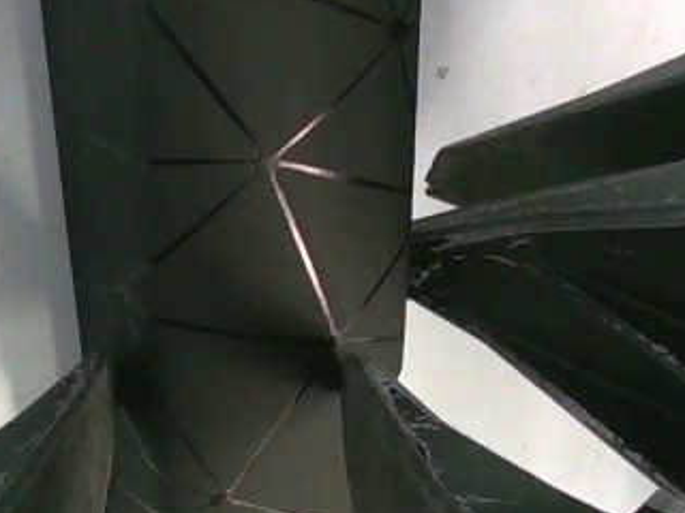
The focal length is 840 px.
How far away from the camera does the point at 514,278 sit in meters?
0.167

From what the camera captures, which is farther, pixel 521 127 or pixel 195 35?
pixel 521 127

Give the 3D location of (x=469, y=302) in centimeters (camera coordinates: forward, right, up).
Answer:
(17.6, 2.5, -0.9)

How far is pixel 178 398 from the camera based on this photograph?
140 millimetres

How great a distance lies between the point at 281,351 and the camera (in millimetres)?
145

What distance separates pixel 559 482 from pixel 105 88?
0.285 meters

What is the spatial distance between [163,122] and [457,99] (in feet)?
0.392

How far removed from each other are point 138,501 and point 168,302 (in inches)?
1.67

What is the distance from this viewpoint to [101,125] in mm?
128

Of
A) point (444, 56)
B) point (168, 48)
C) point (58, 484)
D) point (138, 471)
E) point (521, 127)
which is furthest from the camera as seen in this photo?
point (444, 56)

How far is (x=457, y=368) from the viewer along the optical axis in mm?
267

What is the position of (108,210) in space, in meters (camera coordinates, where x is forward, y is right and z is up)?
(0.133, -0.038, 0.008)

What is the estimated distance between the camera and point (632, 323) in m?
0.157

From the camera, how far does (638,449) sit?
0.162 m

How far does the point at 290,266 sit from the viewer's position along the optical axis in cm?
14.1

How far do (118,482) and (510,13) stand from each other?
162 mm

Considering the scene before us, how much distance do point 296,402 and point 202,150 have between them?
0.050 metres

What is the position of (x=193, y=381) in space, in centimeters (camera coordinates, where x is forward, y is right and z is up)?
(14.0, -2.5, -2.1)

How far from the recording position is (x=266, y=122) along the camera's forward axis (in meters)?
0.131

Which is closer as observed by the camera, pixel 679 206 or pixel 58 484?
pixel 58 484

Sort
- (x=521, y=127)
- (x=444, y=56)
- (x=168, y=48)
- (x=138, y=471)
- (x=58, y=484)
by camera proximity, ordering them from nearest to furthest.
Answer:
(x=58, y=484) < (x=168, y=48) < (x=138, y=471) < (x=521, y=127) < (x=444, y=56)

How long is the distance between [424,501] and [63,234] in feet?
0.296

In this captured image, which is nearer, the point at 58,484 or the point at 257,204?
the point at 58,484
